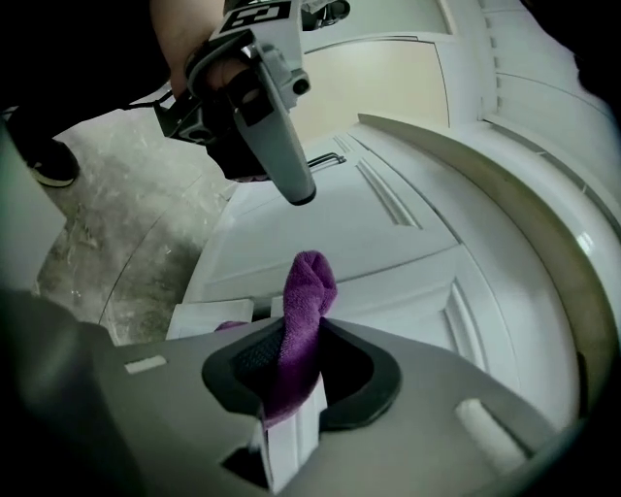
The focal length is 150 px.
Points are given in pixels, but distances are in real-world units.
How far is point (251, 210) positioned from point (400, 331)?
37.4cm

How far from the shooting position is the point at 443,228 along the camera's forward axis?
0.130m

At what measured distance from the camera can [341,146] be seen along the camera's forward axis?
38.5cm

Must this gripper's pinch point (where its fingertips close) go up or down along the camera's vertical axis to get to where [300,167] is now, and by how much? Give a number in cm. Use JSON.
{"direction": "up", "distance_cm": 10.2}

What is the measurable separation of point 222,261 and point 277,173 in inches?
9.98

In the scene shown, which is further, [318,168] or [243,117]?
[318,168]

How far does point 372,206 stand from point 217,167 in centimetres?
88.9

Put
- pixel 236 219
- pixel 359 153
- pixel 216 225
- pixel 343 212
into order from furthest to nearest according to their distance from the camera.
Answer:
pixel 216 225 → pixel 236 219 → pixel 359 153 → pixel 343 212

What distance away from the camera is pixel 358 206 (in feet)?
0.675

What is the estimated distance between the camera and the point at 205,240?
535mm

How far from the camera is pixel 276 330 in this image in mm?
83

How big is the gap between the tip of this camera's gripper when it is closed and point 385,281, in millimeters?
85

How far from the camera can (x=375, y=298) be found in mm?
125

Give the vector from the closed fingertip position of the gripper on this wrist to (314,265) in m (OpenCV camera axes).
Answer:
(0.012, -0.038, 0.010)

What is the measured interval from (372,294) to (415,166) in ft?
0.770

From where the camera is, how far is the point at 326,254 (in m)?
0.179

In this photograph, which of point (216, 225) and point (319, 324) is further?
point (216, 225)

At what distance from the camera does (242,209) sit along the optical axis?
39.0 cm

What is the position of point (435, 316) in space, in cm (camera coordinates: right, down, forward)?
(10.6, 5.9, 9.3)

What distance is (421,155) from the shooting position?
213 mm

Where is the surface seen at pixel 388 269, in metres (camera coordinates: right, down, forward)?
(0.079, 0.023, 0.135)

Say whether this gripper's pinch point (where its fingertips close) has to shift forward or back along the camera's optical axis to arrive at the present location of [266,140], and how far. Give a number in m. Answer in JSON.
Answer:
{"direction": "back", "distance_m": 0.034}

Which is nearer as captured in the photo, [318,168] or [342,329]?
[342,329]

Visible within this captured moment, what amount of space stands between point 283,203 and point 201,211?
488 millimetres

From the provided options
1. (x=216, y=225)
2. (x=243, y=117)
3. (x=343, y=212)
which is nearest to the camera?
(x=243, y=117)

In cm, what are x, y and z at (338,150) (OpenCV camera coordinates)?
(8.2, -26.8, 36.7)

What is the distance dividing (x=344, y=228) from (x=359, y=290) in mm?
88
